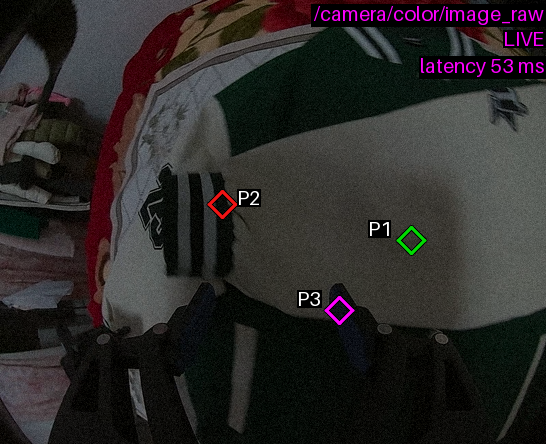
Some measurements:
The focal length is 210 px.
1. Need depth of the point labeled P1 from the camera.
roughly 4.6 inches
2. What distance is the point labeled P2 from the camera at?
roughly 6.6 inches
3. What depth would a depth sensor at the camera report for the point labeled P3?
roughly 3.6 inches
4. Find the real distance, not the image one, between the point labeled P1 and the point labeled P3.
roughly 2.8 inches
